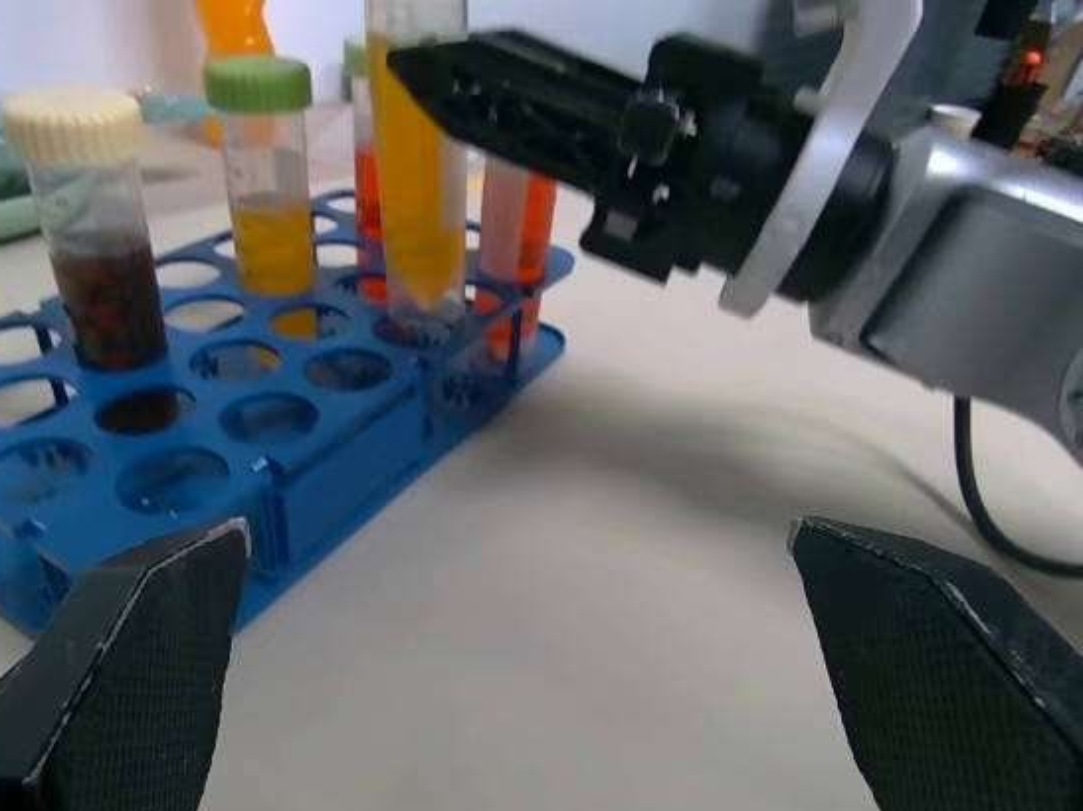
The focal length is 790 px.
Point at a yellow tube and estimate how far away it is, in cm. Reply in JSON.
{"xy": [408, 171], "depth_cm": 23.0}
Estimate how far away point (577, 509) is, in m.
0.267
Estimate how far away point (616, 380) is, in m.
0.338
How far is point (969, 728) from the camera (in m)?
0.067
